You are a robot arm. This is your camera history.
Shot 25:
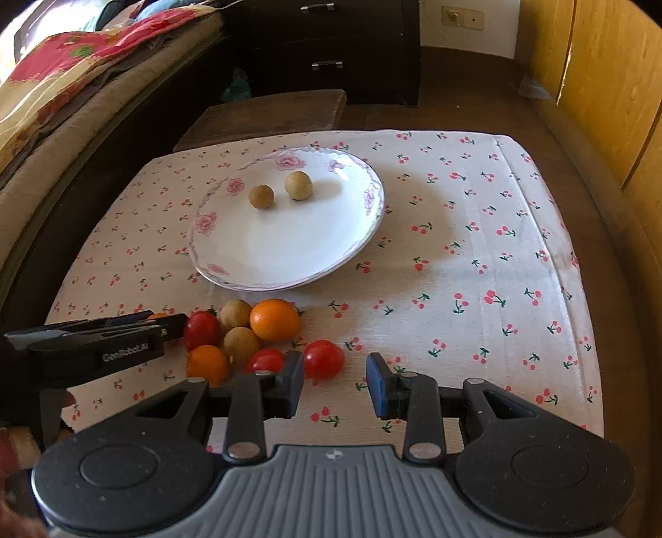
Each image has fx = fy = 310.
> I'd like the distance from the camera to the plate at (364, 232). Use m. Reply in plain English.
Maybe 0.242 m.
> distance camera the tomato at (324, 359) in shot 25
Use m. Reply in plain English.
Approximately 0.198 m.
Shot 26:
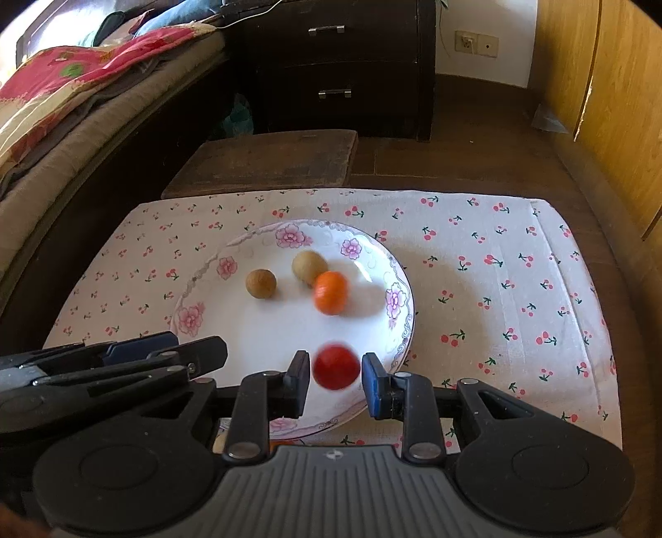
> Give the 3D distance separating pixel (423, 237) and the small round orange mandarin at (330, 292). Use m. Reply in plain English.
The distance is about 0.120 m.
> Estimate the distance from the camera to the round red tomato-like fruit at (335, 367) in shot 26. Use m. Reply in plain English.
Somewhere near 0.133 m.
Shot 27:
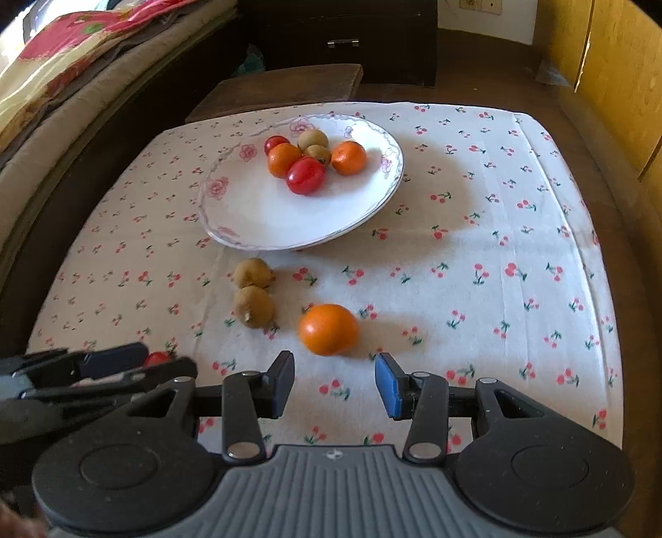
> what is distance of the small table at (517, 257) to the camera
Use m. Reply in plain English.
That's 0.210 m.
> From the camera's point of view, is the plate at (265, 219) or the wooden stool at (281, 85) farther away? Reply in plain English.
That's the wooden stool.
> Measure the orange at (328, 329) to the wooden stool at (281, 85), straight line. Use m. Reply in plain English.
That's roughly 0.432 m.
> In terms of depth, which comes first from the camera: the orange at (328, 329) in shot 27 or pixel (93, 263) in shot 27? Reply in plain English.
Pretty sure it's the orange at (328, 329) in shot 27.
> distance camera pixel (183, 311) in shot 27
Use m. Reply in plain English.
About 0.235 m from the camera.
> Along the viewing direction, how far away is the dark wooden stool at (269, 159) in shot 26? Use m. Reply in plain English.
0.404 m.
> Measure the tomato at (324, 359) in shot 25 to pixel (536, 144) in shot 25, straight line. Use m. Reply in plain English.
Looks like 0.966 m.
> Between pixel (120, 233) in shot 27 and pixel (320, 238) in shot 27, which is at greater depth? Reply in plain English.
Pixel (120, 233) in shot 27 is farther.
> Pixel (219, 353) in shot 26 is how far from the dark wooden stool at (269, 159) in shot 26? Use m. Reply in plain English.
About 0.326 m, straight-line.
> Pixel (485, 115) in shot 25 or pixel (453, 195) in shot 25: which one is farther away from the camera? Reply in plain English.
Pixel (485, 115) in shot 25 is the more distant one.
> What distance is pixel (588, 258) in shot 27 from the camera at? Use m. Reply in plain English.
Looks like 0.194 m.
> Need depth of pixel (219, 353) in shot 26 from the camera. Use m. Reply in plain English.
Looks like 0.165 m.
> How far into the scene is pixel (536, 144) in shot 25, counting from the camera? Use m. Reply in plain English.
Approximately 0.732 m.
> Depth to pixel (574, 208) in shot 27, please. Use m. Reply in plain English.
The depth is 0.220 m.
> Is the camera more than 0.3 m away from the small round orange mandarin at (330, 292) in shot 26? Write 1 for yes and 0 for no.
0
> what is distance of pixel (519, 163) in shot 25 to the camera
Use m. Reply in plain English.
It's roughly 0.303 m from the lens.
